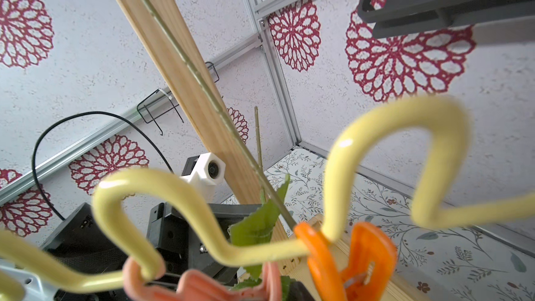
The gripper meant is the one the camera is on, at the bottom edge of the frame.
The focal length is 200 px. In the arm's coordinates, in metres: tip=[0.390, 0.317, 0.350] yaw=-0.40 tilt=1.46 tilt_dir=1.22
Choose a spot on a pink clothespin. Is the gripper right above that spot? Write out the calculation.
Pink clothespin: at (205, 299)
Going straight down, the gripper lands: below the picture
Offset right in the picture ≈ -0.005 m
Offset up in the picture ≈ -0.012 m (measured parallel to the ground, though from here the point appears above the landing spot)
Picture right, in the arm's axes = (cos(yaw), sin(yaw)) = (cos(-0.40), sin(-0.40)) = (0.921, -0.389)
Picture up, in the arm's axes = (-sin(yaw), cos(yaw)) = (0.389, 0.921)
Move = offset right × picture right + offset up × picture up = -0.005 × (0.921, -0.389) + (-0.012) × (0.389, 0.921) = (-0.009, -0.009) m
Target = tip + move = (0.390, 0.317) + (-0.009, -0.009) = (0.381, 0.308) m
Distance to move = √((-0.009)² + (-0.009)²) = 0.013 m
Lined up (within 0.02 m)? 0.013 < 0.02, so yes
